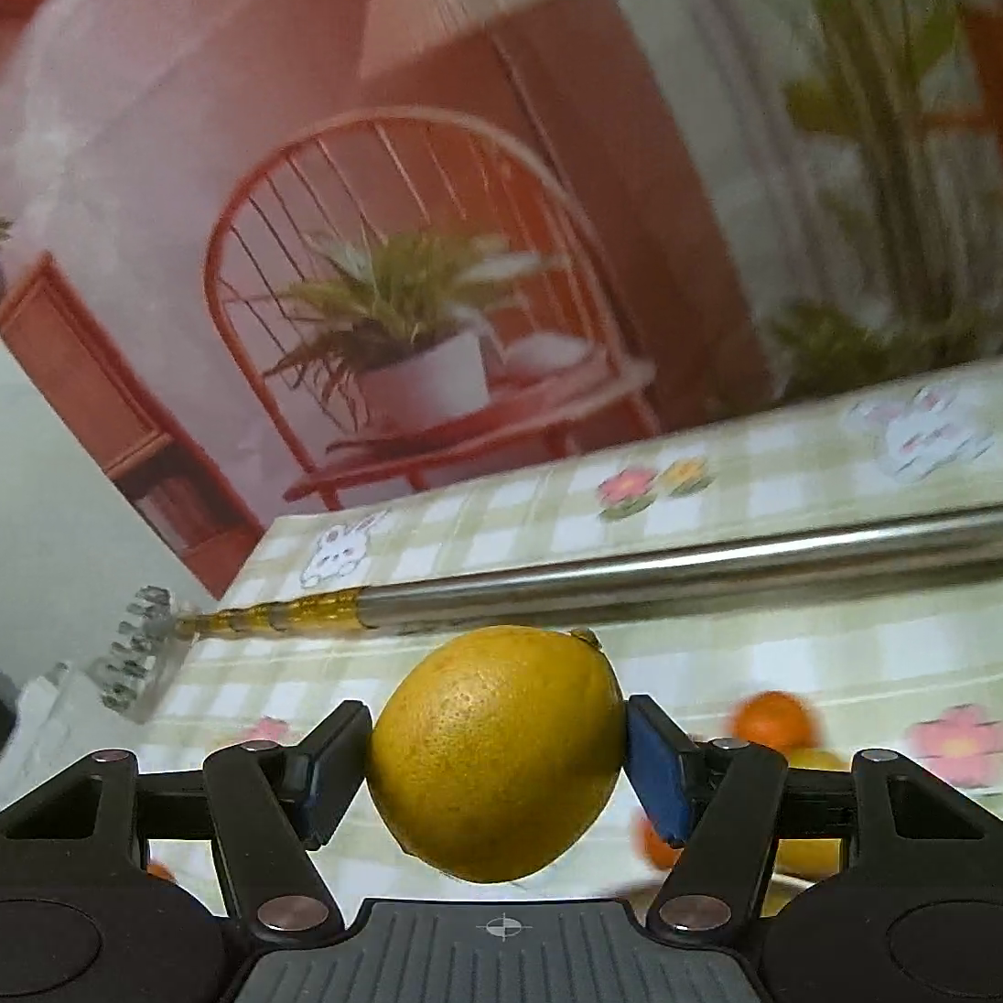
the lemon seen at (x=499, y=741) width across: 4.8 centimeters
